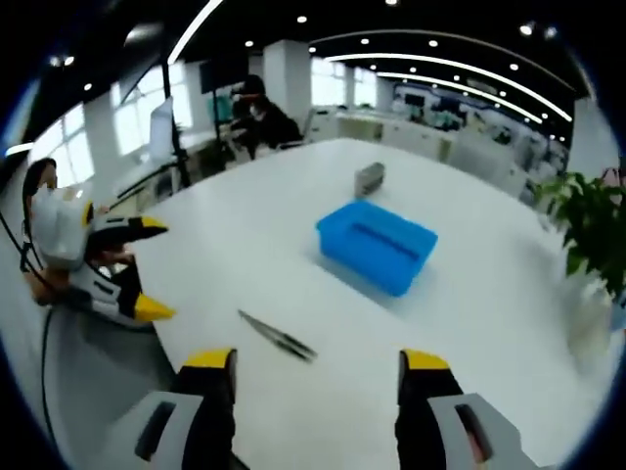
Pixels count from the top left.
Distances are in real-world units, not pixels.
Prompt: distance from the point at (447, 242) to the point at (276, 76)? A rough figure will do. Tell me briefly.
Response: ~4161 millimeters

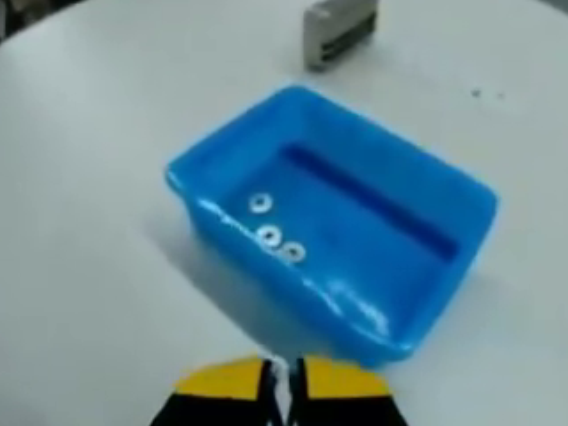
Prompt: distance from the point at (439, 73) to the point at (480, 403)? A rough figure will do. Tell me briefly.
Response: ~341 millimeters

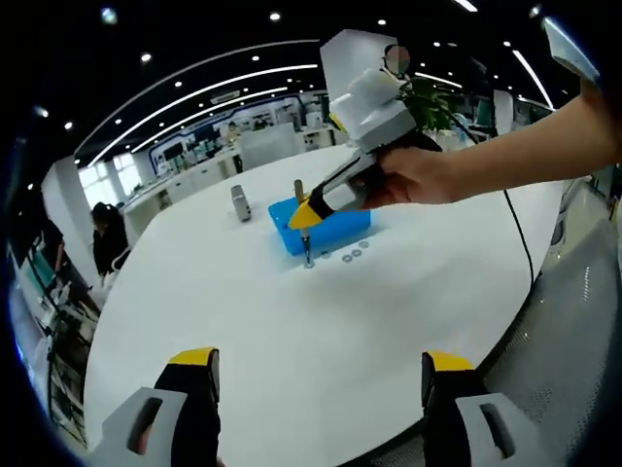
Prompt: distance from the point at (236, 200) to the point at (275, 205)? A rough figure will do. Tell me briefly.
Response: ~127 millimeters

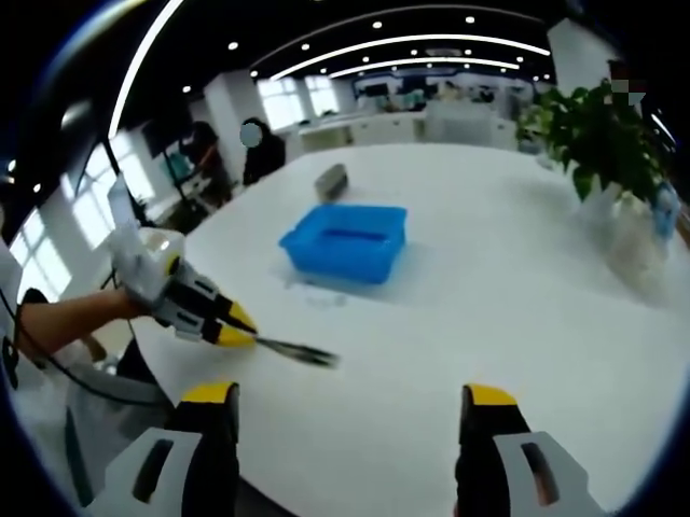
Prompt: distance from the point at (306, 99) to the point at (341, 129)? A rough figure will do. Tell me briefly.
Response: ~2517 millimeters

